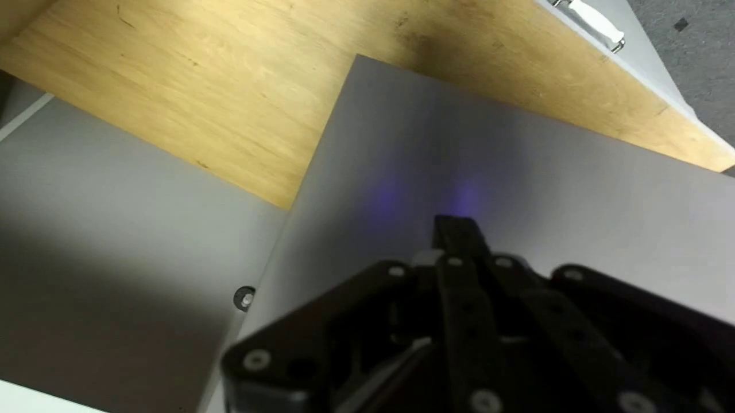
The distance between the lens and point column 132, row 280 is 1.070m.
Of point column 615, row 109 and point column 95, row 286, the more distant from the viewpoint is point column 95, row 286.
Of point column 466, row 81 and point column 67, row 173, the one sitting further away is point column 67, row 173.
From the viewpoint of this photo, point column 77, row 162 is 1.118m away.
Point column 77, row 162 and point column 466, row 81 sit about 1.039m from each other.
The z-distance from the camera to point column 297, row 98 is 0.738m.
